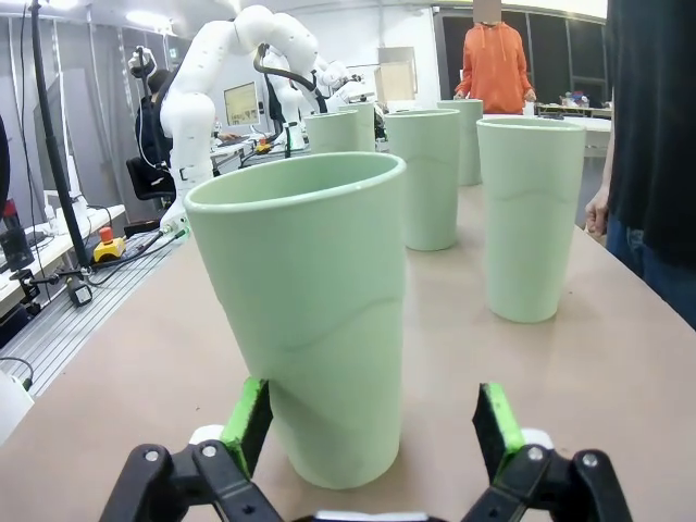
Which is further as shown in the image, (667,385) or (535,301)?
(535,301)

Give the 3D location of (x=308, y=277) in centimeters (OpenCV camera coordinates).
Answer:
(-0.9, 0.2, 11.8)

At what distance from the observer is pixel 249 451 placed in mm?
109

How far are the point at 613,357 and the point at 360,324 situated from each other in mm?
188

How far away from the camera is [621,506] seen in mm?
61

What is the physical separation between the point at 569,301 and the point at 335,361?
22.6cm

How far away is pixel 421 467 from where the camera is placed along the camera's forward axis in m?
0.19

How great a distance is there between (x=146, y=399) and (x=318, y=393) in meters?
0.23

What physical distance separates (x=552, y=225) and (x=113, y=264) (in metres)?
1.09

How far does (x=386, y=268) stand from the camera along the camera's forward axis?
5.19 inches

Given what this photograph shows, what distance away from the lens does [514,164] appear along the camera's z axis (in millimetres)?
246

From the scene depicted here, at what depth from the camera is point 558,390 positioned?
203 mm

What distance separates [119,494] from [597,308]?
30.7 centimetres

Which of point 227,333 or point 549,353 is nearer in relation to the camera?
point 549,353

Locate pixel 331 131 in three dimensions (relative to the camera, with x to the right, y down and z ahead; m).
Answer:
(-0.011, -0.225, 0.613)

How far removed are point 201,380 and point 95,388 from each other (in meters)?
0.13

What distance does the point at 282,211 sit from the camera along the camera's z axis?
0.10m

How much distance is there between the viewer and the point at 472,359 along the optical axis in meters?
0.25

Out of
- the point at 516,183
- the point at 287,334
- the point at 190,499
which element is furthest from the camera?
the point at 516,183

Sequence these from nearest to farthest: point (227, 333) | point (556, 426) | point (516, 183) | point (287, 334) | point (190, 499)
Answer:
point (190, 499) < point (287, 334) < point (556, 426) < point (516, 183) < point (227, 333)

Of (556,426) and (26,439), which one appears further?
(26,439)

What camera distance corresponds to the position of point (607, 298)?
25.9 centimetres

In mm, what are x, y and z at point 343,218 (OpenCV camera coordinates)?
(1, -15, 108)
